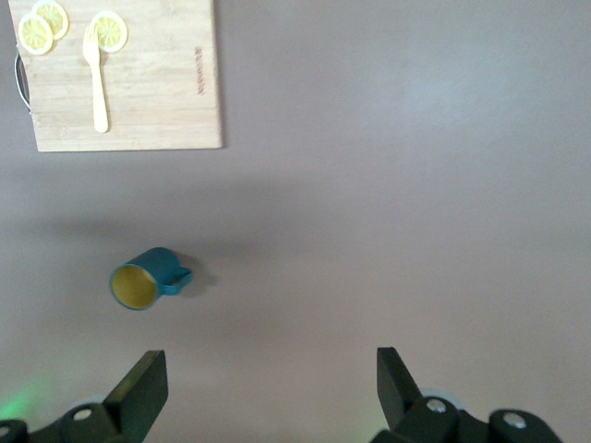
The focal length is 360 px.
### Is the cup farther from the left or right edge of the photo?
Right.

### If you ran np.fliplr on the photo, which side would the cutting board at (x=161, y=78) appear on, left or right?
Right.

